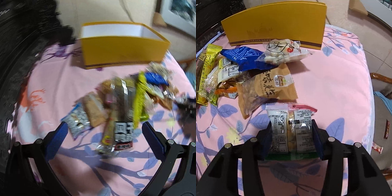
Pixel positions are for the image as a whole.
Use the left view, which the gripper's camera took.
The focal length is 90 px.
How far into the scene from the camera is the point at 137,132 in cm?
20.0

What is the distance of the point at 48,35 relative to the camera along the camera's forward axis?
37.3cm

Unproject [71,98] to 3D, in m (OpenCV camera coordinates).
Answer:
(-0.076, 0.003, 0.262)

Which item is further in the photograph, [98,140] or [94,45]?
[94,45]

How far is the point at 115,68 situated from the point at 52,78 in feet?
0.770

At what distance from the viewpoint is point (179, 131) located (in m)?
0.178

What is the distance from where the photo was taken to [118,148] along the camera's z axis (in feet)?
0.513

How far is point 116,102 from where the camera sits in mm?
184

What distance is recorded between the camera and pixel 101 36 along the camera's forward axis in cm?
21.5

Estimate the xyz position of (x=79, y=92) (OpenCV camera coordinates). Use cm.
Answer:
(-5.4, -1.6, 27.1)

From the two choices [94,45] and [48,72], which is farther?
[48,72]

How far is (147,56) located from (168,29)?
478 mm

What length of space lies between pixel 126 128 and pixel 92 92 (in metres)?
0.145

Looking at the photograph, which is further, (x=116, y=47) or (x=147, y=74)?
(x=116, y=47)

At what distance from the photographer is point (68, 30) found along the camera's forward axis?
0.372 m

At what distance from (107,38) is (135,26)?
29.6 cm

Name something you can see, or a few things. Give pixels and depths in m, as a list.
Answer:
- yellow open box (124, 49): 0.258 m
- dark packet (123, 132): 0.158 m

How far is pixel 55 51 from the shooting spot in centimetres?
41.4
